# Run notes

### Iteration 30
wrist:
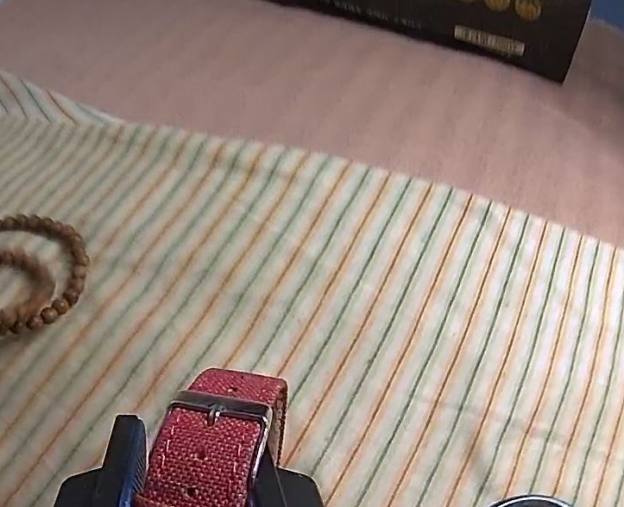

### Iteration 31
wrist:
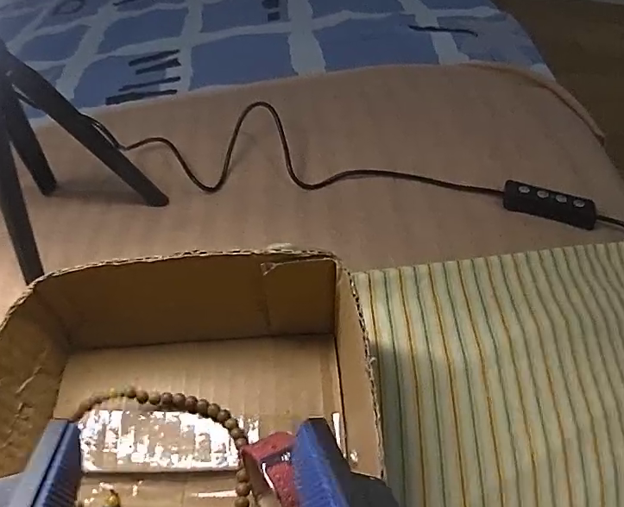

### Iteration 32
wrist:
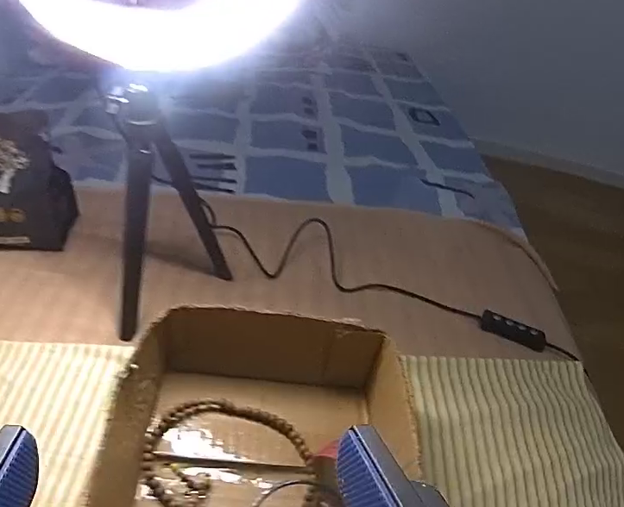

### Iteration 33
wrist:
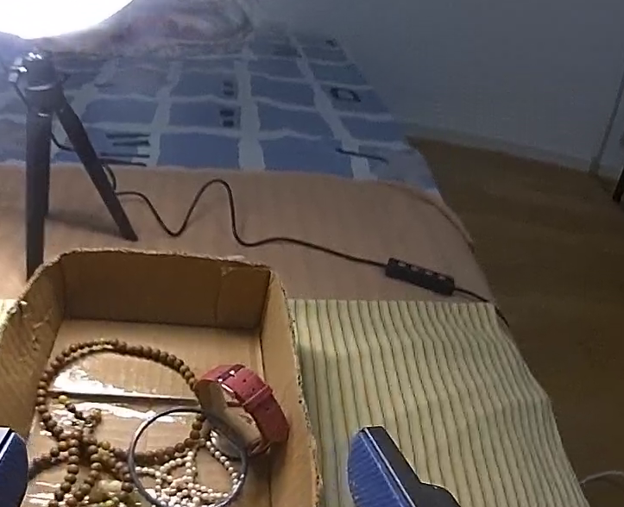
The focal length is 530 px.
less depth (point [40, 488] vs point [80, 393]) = Point [40, 488].
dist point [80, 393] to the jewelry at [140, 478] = 0.075 metres.
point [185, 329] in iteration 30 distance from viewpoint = 0.191 metres.
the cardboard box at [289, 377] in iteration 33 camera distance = 0.307 metres.
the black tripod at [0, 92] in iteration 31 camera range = 0.265 metres.
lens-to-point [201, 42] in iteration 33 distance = 1.099 metres.
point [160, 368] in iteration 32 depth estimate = 0.362 metres.
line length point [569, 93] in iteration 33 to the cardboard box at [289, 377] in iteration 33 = 1.866 metres.
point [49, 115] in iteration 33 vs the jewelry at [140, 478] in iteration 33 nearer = The jewelry at [140, 478] in iteration 33.
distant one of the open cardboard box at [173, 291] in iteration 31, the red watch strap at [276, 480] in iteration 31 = The open cardboard box.
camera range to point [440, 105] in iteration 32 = 1.093 metres.
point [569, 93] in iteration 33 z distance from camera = 1.745 metres.
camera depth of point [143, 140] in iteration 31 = 0.428 metres.
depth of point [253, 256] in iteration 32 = 0.525 metres.
